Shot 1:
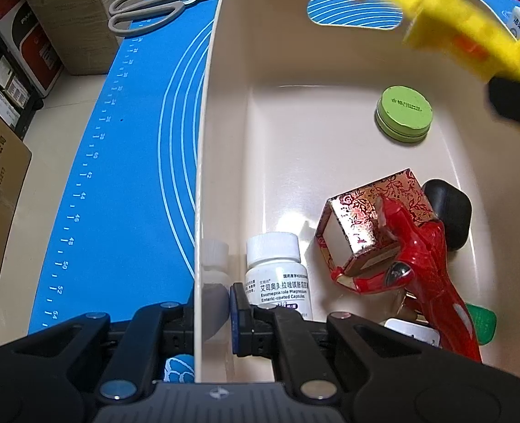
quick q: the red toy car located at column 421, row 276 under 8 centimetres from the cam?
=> No
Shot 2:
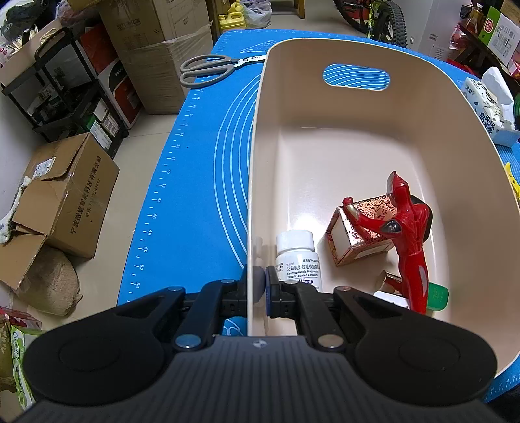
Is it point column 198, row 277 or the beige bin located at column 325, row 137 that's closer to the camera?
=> point column 198, row 277
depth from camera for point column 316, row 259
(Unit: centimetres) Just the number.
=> 19.1
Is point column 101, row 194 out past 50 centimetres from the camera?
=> Yes
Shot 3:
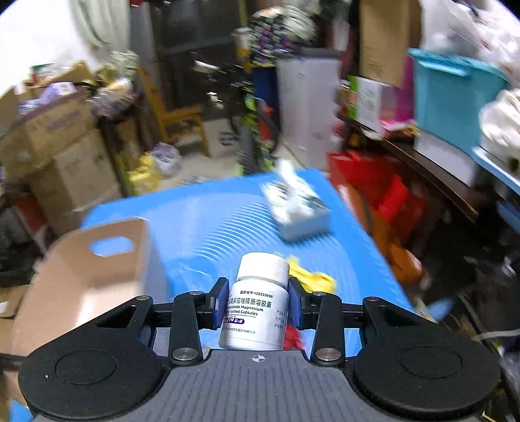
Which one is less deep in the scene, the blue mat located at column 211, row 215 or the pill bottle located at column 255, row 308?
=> pill bottle
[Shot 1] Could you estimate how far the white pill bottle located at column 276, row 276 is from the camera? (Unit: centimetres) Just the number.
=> 18.7
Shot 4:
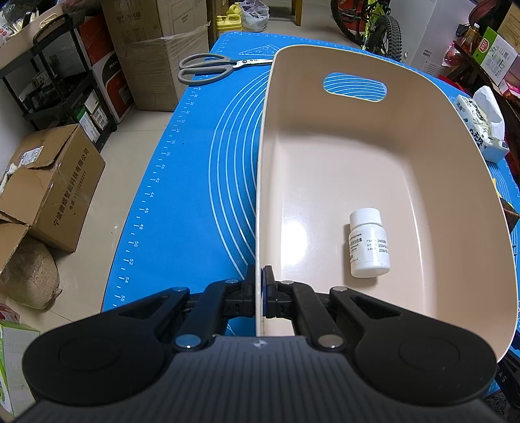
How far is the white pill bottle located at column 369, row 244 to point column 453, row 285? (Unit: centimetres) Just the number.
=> 11.4
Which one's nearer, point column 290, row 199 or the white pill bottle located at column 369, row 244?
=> white pill bottle located at column 369, row 244
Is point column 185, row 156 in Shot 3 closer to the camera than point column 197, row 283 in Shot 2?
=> No
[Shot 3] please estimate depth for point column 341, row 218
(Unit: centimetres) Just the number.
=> 47.2
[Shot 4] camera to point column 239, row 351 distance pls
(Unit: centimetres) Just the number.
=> 5.3
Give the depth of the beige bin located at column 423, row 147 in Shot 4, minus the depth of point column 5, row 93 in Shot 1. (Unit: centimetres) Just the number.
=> -48.9
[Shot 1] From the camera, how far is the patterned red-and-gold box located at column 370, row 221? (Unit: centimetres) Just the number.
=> 17.5
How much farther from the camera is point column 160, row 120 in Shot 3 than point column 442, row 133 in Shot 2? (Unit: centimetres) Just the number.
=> 153.6
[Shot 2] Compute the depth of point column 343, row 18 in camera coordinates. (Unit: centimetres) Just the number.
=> 141.2
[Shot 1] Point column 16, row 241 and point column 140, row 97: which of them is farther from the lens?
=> point column 16, row 241
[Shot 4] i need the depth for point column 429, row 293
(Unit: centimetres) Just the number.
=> 20.8
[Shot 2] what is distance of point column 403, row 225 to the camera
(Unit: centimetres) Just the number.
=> 13.7
